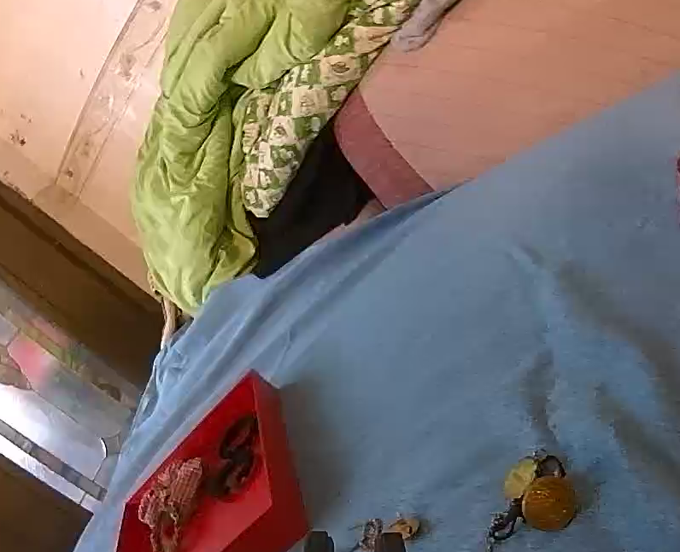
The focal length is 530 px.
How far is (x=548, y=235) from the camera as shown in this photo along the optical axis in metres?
0.379

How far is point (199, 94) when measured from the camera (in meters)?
0.761

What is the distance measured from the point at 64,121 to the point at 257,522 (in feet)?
4.073

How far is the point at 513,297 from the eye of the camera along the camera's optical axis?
1.174 ft

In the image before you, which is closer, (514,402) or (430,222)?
(514,402)

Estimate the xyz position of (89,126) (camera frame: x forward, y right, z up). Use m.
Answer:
(1.189, -0.618, 0.411)

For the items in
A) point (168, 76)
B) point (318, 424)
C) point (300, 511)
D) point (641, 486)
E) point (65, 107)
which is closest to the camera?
point (641, 486)

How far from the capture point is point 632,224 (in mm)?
312

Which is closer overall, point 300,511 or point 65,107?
point 300,511

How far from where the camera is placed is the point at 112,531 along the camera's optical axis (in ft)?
1.989

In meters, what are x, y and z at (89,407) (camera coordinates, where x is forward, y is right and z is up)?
(1.195, -0.641, -0.304)

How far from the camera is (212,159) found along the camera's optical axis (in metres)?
0.835

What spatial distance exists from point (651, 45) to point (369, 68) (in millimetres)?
345

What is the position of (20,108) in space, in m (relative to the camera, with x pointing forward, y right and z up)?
(1.198, -0.848, 0.514)

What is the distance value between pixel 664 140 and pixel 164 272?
83.3cm

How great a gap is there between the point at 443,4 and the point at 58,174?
119.9cm

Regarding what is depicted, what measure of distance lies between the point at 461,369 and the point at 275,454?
16.8 centimetres

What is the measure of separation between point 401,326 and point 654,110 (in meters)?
0.310

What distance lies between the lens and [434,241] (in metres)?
0.535

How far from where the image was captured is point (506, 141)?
1.903 ft

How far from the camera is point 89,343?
4.154 feet

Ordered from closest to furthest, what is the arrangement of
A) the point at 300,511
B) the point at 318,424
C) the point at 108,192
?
1. the point at 300,511
2. the point at 318,424
3. the point at 108,192

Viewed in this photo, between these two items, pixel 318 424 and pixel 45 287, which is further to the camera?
pixel 45 287
